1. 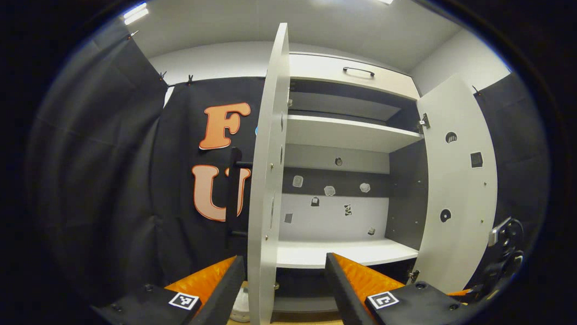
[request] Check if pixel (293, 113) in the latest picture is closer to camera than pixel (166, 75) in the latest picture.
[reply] yes
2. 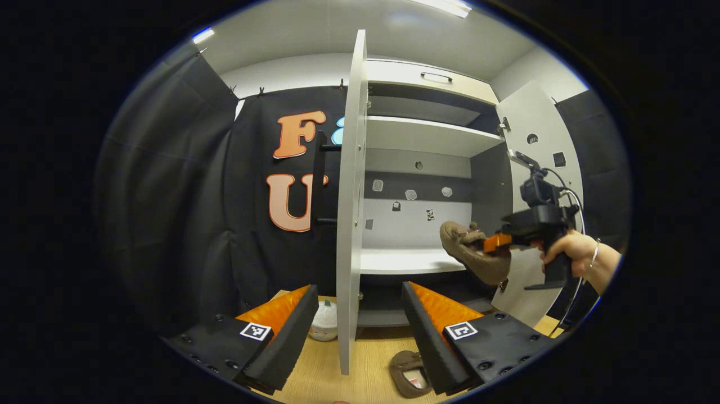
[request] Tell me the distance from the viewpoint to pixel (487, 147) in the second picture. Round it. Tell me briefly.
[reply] I'd estimate 23 inches.
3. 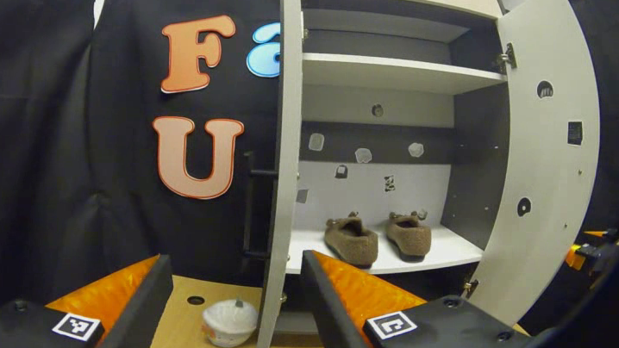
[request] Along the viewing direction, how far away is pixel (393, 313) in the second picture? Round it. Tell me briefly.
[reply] It's about 18 inches away.
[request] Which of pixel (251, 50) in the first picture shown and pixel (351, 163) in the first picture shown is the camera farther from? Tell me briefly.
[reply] Pixel (251, 50) in the first picture shown is more distant.
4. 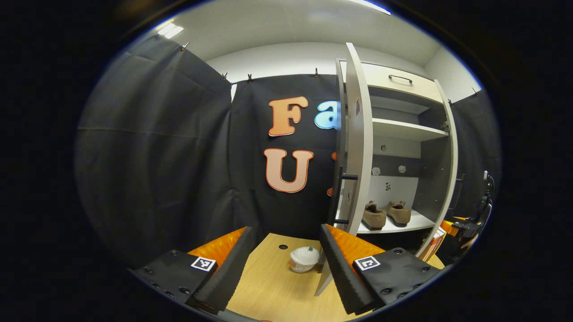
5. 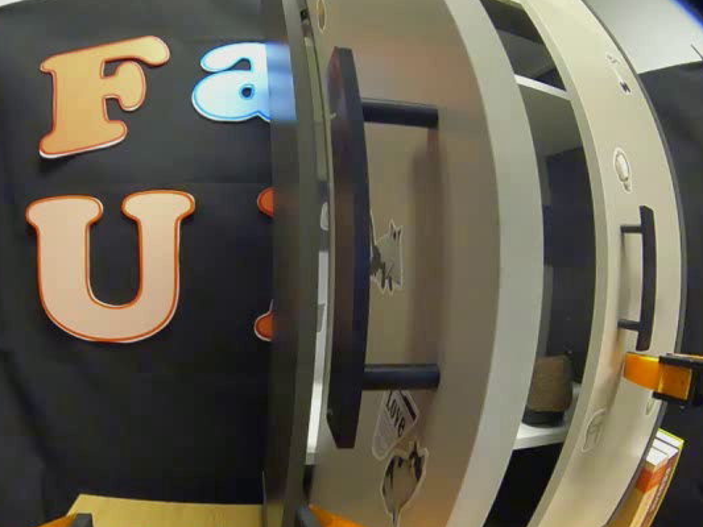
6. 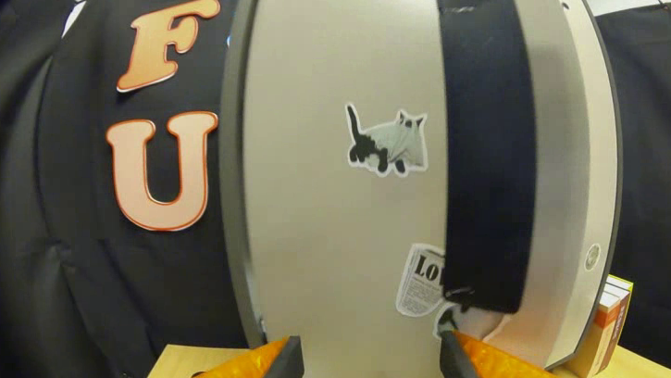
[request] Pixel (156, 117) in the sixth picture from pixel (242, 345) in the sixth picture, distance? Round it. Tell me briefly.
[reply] 32 inches
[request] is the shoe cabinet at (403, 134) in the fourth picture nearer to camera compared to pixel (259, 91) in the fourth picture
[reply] yes
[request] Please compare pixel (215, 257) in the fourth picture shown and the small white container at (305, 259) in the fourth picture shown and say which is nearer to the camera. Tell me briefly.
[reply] Pixel (215, 257) in the fourth picture shown is nearer the lens.
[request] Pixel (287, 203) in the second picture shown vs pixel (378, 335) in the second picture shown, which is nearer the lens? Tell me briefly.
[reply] Pixel (378, 335) in the second picture shown is closer to the camera.
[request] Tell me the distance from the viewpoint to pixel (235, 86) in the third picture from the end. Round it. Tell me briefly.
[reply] 43 inches.
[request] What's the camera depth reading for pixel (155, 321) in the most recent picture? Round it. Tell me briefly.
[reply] 29 inches.
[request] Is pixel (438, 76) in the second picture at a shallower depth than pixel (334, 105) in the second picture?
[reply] yes
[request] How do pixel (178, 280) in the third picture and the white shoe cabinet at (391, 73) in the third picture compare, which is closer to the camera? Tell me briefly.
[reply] The white shoe cabinet at (391, 73) in the third picture is closest.
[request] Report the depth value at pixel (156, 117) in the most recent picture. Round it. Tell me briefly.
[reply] Pixel (156, 117) in the most recent picture sits about 26 inches away.
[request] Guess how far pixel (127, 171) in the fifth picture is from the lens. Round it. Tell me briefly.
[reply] About 29 inches.
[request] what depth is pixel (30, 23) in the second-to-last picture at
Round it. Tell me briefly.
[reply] Approximately 26 inches.
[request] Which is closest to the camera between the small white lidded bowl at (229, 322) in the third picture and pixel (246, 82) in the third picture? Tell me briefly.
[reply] The nearer one is the small white lidded bowl at (229, 322) in the third picture.
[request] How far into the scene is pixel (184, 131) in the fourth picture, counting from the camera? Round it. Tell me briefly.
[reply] Depth: 28 inches.
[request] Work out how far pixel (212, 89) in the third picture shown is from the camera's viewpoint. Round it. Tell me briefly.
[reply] Close to 35 inches.
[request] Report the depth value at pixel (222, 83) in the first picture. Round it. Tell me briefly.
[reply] Somewhere near 42 inches.
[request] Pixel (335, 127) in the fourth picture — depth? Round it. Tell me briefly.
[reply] I'd say 35 inches.
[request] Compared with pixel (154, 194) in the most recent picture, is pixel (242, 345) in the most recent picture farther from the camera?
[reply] yes
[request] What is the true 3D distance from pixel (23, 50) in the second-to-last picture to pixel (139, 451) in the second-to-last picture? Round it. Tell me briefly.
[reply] About 44 inches apart.
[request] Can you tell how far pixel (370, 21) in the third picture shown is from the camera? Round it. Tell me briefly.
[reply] It's about 25 inches away.
